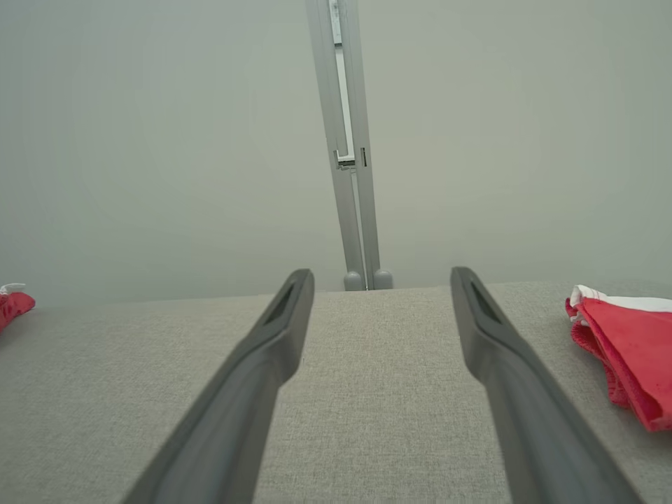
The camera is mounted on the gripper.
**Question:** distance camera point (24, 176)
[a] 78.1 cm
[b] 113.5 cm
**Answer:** [a] 78.1 cm

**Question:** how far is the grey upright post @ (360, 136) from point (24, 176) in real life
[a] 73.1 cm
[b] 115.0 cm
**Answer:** [a] 73.1 cm

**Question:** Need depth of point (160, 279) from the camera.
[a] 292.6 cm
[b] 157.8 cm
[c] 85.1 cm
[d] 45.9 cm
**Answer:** [c] 85.1 cm

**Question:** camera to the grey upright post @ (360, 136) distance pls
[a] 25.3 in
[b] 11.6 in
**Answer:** [a] 25.3 in

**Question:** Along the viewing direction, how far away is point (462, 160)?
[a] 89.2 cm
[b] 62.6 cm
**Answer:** [b] 62.6 cm

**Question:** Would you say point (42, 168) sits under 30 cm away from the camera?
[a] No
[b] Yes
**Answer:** [a] No

